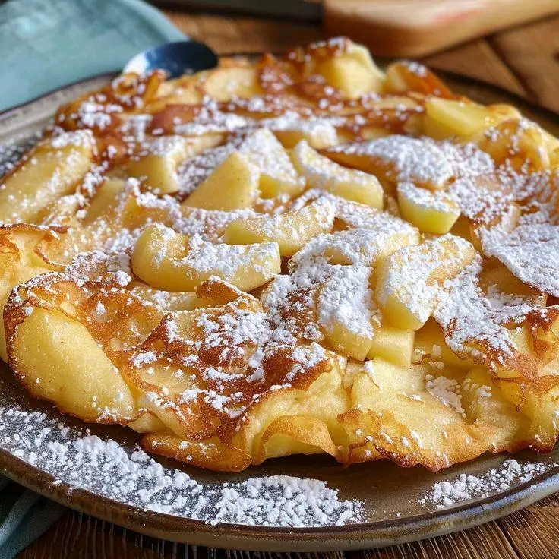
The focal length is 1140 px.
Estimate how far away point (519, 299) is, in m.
0.439
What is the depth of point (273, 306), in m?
0.434
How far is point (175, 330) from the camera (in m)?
0.421
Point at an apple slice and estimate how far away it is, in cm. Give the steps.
Pixel: (201, 261)
Edges: (133, 257), (280, 267)
Apparent size = √((280 − 133)² + (267 − 257)²) = 147 px
Physical size ≈ 5.7 cm
Depth = focal length × physical size ÷ apparent size = 1140 × 5.7 ÷ 147 = 44.2 cm
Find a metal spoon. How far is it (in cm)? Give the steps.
Pixel: (174, 58)
Edges: (126, 63), (216, 55)
Apparent size = √((216 − 126)² + (63 − 55)²) = 90 px
Physical size ≈ 5.0 cm
Depth = focal length × physical size ÷ apparent size = 1140 × 5.0 ÷ 90 = 63.3 cm
